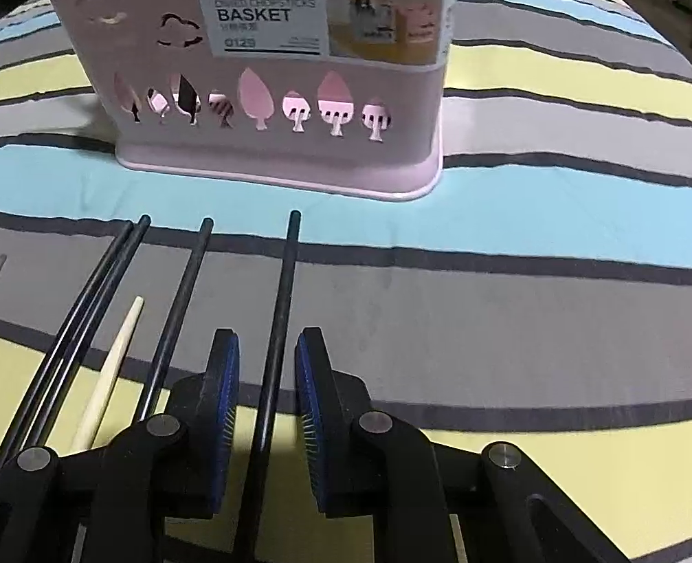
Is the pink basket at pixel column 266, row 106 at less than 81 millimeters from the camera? No.
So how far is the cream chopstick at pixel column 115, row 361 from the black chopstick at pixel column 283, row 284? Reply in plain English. Straight line: 61 millimeters.
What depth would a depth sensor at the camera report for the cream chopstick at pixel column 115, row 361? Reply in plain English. Looks like 120 millimeters.
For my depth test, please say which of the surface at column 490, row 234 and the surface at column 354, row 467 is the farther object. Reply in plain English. the surface at column 490, row 234
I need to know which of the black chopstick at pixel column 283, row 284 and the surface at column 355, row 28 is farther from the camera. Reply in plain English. It would be the black chopstick at pixel column 283, row 284.
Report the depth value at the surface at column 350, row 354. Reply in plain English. About 125 millimeters.
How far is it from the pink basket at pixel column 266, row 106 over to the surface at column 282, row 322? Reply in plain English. Somewhere around 72 millimeters.
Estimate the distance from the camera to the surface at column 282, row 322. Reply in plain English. Its depth is about 130 millimeters.
